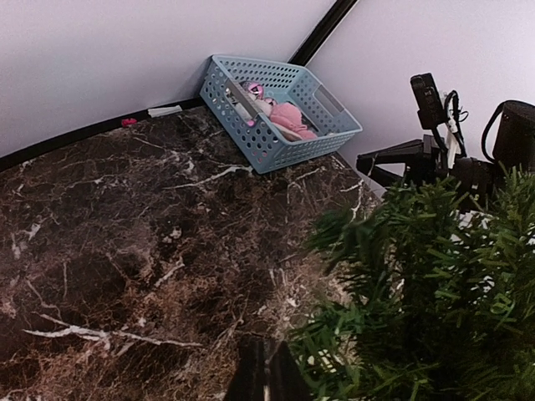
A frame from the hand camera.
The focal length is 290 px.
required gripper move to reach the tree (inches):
right: 4.1; down: 1.5; forward: 1.0
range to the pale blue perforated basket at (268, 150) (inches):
16.2
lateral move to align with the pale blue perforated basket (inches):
right: 0.3
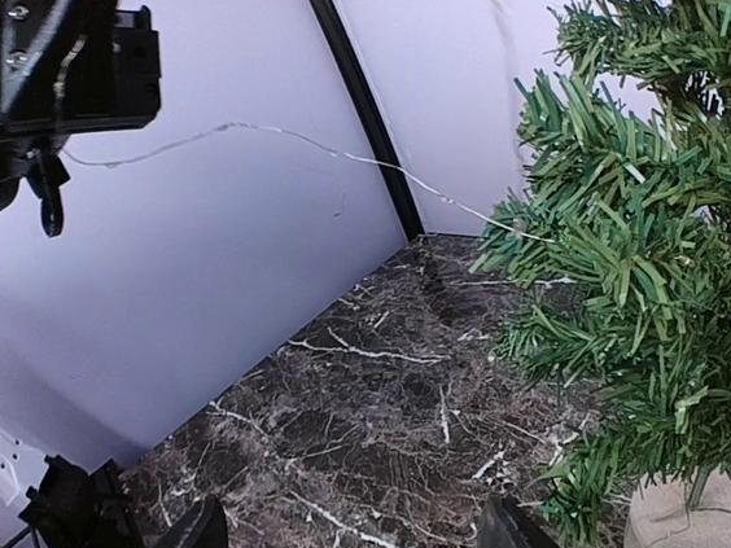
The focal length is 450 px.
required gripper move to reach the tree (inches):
right: 3.5; up: 2.5; forward: 1.9
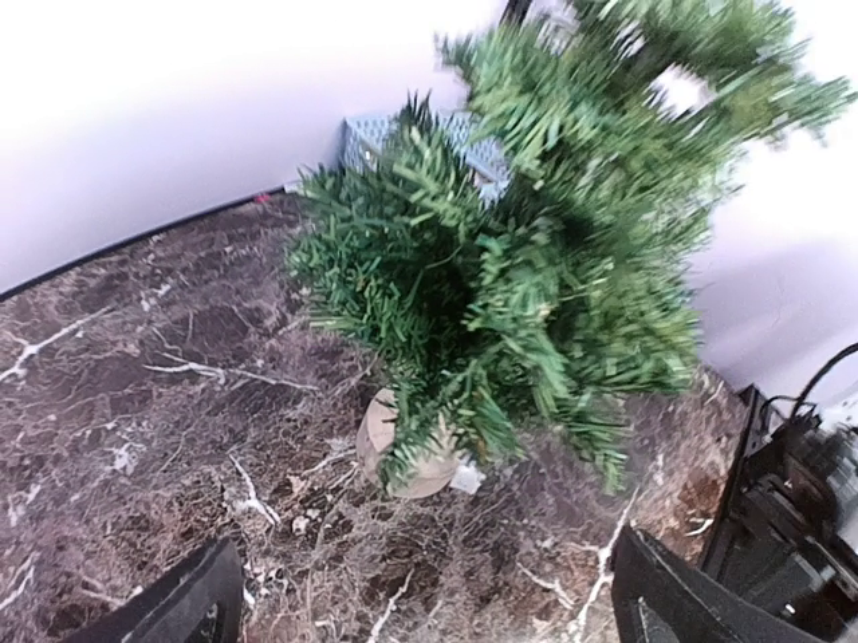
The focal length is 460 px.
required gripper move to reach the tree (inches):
right: 1.3; up: 1.2; forward: 3.1
